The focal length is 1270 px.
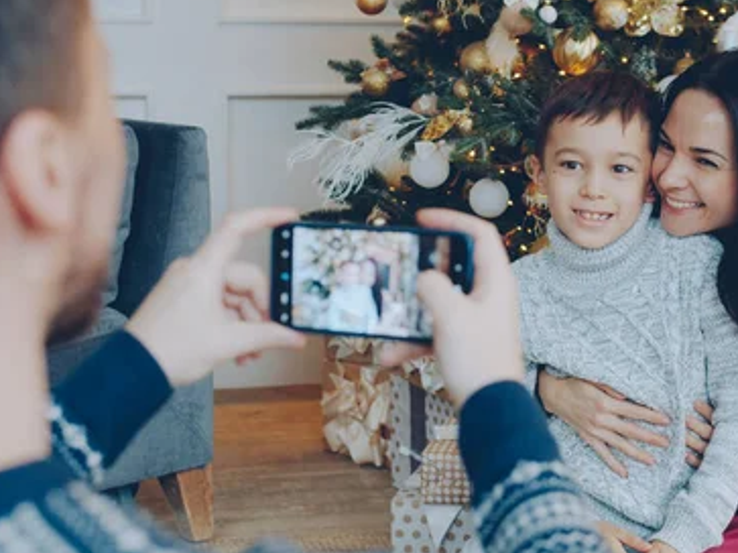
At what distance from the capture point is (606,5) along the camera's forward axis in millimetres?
2267

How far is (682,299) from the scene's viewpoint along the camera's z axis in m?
1.62

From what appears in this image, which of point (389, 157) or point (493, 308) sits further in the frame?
point (389, 157)

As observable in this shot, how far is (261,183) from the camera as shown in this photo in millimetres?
3597

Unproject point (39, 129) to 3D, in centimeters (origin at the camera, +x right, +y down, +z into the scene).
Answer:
(-14, -6, 56)

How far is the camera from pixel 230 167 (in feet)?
11.7

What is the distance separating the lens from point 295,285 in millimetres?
947

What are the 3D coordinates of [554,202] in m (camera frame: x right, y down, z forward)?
(0.25, -0.10, 1.69)

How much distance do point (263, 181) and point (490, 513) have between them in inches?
117

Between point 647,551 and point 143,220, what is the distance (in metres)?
1.36

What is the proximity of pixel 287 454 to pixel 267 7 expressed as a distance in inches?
49.7

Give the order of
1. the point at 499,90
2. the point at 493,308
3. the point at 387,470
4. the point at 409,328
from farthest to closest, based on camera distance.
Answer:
the point at 387,470, the point at 499,90, the point at 409,328, the point at 493,308

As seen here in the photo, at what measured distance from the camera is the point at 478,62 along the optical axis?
8.01 ft

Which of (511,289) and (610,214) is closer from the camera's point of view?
(511,289)

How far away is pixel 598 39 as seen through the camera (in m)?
2.31

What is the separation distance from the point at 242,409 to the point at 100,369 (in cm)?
266

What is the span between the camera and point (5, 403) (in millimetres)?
579

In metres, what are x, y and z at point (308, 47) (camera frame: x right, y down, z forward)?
(-0.17, -0.63, 3.53)

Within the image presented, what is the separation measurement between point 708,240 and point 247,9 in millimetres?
2126

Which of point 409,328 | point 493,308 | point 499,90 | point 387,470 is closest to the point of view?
point 493,308

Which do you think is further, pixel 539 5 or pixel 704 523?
pixel 539 5

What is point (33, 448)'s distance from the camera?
23.3 inches

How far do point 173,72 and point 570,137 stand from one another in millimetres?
2014
